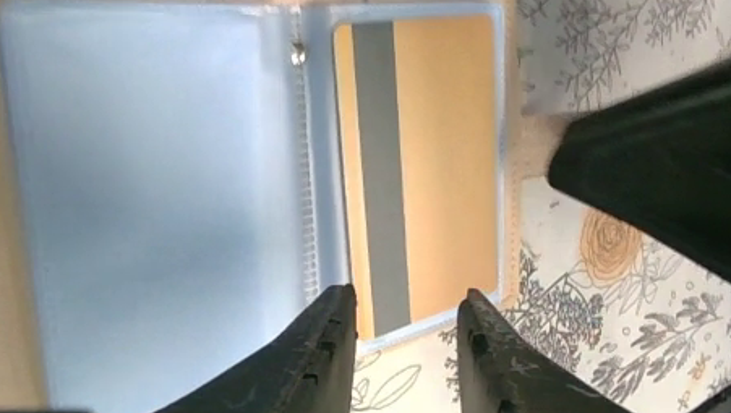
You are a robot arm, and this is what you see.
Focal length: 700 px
From where the picture was taken, pixel column 527, row 47 is about two hundred twenty-two millimetres away.
From the lens, pixel column 227, row 106 is about one hundred sixty-nine millimetres away.
Taking depth into account, pixel column 146, row 196 and pixel column 109, row 178 are nine millimetres apart.
The distance from pixel column 227, row 106 to pixel column 412, row 240 is sixty-five millimetres.
From pixel column 639, row 52 to pixel column 111, row 51 it is one hundred ninety millimetres.
